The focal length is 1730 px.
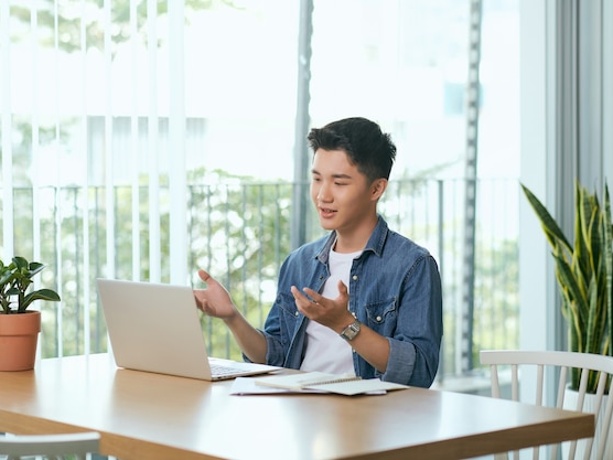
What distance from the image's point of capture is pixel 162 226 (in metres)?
6.51

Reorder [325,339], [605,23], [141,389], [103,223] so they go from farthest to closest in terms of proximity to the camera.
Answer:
1. [605,23]
2. [103,223]
3. [325,339]
4. [141,389]

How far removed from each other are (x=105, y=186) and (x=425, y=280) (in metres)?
1.69

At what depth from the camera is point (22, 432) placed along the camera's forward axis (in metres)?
3.25

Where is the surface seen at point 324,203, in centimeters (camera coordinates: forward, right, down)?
(429, 5, -7)

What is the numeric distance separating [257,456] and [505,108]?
6.06 meters

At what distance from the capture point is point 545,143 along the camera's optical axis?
7.13 m

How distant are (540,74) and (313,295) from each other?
147 inches

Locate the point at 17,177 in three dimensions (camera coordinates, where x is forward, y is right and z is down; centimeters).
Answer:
(528, -88, -16)

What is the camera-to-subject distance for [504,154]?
858 centimetres

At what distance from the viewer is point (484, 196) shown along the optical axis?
8.54m

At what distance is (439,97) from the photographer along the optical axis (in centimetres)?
818

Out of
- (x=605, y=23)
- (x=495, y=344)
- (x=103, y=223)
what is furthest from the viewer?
(x=495, y=344)

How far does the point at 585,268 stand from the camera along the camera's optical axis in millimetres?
6147

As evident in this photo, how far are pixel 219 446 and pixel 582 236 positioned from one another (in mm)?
3628

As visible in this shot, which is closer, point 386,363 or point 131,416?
point 131,416

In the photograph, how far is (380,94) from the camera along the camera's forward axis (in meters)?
7.79

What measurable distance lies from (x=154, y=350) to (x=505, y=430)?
1.15m

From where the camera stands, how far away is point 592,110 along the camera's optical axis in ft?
23.4

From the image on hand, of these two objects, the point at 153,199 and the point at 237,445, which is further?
the point at 153,199

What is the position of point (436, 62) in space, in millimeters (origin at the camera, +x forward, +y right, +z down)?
(8139, 610, -789)

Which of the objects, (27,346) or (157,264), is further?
(157,264)

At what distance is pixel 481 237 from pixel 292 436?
5.82 m
